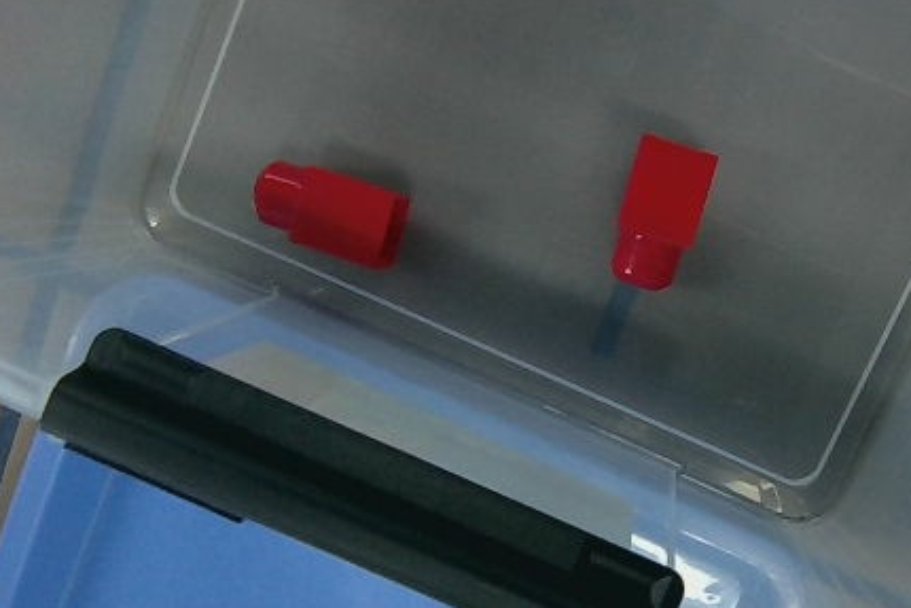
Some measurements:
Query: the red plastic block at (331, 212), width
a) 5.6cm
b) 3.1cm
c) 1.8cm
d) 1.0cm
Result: b) 3.1cm
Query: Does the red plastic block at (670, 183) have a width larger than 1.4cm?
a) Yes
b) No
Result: a) Yes
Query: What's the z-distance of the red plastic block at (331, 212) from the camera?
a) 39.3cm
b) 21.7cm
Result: a) 39.3cm
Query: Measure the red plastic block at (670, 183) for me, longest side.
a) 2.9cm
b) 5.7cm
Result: b) 5.7cm
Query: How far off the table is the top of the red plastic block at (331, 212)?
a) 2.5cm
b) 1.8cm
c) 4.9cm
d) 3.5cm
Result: d) 3.5cm
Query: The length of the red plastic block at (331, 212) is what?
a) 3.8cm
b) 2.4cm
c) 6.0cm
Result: c) 6.0cm
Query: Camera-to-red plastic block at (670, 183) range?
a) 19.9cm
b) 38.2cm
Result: b) 38.2cm
